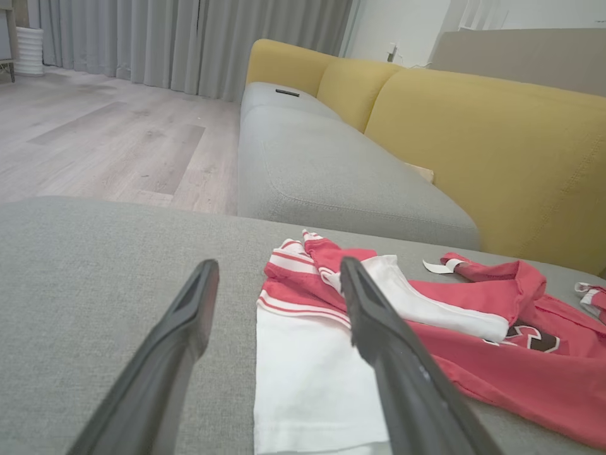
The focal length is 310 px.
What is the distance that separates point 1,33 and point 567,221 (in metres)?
3.155

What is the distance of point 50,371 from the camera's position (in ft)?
0.577

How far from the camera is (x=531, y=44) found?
117.9cm

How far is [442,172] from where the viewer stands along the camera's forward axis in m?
1.038

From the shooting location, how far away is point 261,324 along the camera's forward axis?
0.817ft

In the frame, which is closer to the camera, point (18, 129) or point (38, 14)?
point (18, 129)

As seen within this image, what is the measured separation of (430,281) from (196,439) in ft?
1.033

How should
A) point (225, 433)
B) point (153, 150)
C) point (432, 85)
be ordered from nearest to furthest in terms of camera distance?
point (225, 433) → point (432, 85) → point (153, 150)

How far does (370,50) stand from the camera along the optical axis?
2556 mm

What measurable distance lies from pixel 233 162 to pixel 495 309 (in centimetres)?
158.7

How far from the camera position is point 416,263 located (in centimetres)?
42.6

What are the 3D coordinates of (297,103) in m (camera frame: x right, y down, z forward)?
(-0.035, -0.673, 1.707)

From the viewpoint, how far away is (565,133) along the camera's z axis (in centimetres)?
69.9

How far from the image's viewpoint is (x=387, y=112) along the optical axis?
148.0 cm

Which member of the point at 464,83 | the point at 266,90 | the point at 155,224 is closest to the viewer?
the point at 155,224

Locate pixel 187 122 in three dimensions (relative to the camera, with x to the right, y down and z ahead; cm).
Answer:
(-84.8, -77.5, 223.8)

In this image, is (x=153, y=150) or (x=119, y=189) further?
(x=153, y=150)

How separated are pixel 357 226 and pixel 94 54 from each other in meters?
3.640

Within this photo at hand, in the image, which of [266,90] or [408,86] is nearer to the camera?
[408,86]

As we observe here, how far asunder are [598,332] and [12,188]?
1458 millimetres

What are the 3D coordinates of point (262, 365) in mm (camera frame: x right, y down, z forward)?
(-29, 100, 217)

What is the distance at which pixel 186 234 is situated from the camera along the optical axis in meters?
0.352

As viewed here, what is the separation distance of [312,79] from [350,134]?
1.663 m
